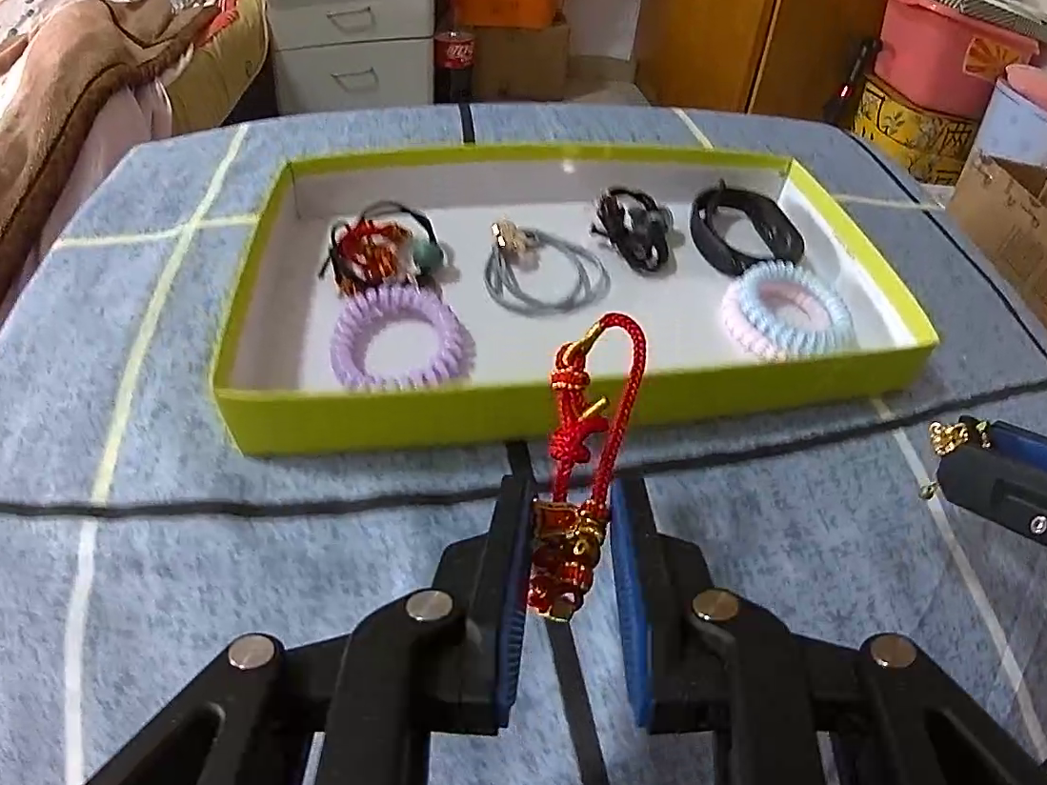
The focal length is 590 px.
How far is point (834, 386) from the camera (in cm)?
21.3
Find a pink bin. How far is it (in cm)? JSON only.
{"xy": [939, 57], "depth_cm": 79.3}
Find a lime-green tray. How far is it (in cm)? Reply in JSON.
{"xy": [268, 328], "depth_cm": 21.3}
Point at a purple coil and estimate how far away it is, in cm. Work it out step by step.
Pixel: (368, 311)
Edge pixels: (332, 337), (470, 337)
Apparent size = 470 - 332 = 138 px
True size ≈ 5.3 cm
Depth = focal length × true size / apparent size = 590 × 5.3 / 138 = 22.7 cm
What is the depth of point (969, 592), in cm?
16.6
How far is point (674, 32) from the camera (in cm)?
134.8
